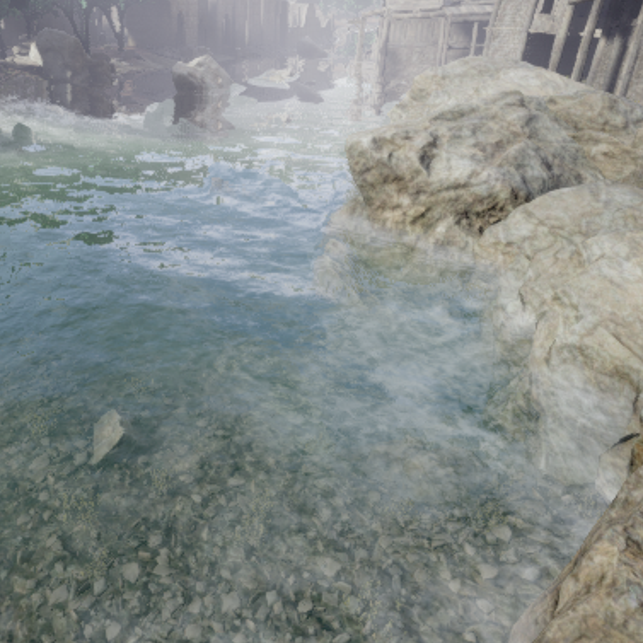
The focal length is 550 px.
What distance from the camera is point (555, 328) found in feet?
27.9

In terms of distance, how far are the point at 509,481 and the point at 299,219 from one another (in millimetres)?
10703

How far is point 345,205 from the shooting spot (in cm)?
1320

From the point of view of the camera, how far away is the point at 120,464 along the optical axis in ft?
22.2

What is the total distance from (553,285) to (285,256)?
672 centimetres

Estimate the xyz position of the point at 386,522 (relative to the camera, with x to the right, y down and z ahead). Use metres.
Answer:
(0.64, 2.13, 6.54)

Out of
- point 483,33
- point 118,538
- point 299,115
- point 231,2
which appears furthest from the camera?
point 231,2

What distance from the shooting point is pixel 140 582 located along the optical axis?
5.49 metres

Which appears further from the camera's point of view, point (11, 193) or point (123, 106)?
point (123, 106)

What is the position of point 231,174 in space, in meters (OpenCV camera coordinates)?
(-2.91, -4.73, 16.81)

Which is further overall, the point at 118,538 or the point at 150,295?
the point at 150,295

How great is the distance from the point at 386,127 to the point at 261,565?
10259 mm

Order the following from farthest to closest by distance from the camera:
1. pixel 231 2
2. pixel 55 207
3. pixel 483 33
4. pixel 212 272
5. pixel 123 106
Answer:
pixel 231 2 → pixel 483 33 → pixel 123 106 → pixel 55 207 → pixel 212 272

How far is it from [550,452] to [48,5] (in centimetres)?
4810

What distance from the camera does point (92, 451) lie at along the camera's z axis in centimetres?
681

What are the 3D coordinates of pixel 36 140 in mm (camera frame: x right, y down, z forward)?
(-11962, -7565, 20595)

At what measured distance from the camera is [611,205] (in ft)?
33.5

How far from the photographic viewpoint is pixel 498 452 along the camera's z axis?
8.77 metres

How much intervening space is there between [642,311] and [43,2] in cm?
4766

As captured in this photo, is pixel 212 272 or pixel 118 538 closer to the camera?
pixel 118 538

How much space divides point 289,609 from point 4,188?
52.5ft

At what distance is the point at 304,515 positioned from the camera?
6460 millimetres

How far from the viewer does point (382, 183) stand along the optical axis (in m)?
11.8
